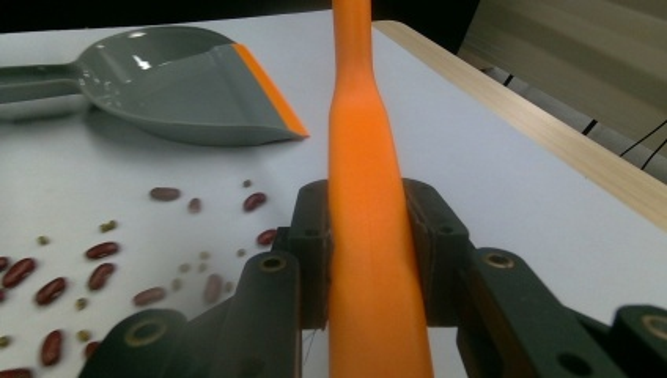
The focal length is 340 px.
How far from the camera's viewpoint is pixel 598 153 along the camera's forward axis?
0.332 m

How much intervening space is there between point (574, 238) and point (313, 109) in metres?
0.221

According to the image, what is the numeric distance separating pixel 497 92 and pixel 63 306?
0.436 metres

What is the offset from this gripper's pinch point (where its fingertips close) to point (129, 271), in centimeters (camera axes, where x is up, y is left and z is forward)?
(-3.7, 11.6, 6.6)

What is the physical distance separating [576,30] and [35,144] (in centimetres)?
145.9

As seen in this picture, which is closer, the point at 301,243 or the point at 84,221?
the point at 301,243

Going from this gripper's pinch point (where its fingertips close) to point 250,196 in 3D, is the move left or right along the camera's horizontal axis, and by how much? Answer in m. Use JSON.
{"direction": "left", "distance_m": 0.062}

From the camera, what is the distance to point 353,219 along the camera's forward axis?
84 millimetres

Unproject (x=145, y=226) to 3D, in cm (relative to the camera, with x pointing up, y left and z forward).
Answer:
(-2.2, 11.0, 20.0)

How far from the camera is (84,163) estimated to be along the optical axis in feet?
0.761

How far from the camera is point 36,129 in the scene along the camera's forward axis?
25.0 centimetres

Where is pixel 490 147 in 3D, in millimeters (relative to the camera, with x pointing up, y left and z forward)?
(35, -134, 290)

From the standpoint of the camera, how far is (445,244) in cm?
7.3

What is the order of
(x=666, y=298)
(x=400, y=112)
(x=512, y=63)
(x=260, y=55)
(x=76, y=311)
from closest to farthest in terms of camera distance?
(x=76, y=311) < (x=666, y=298) < (x=400, y=112) < (x=260, y=55) < (x=512, y=63)

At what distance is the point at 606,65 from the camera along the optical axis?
1.099 metres

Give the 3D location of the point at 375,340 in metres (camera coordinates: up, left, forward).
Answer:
(-0.031, -0.009, 0.069)

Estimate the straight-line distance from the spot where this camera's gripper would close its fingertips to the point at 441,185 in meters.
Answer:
0.155

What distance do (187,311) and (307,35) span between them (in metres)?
0.361

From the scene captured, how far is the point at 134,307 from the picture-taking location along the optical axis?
0.543ft

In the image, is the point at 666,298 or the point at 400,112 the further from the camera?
the point at 400,112

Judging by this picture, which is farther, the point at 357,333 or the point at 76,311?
the point at 76,311

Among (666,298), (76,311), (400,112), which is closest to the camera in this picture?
(76,311)

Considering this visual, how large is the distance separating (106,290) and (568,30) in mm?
1478

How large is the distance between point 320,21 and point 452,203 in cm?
34.2

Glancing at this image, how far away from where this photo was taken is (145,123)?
0.231 metres

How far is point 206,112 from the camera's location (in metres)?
0.284

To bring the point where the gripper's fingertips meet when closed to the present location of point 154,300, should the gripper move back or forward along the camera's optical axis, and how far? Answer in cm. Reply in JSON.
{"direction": "forward", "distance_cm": 5.6}
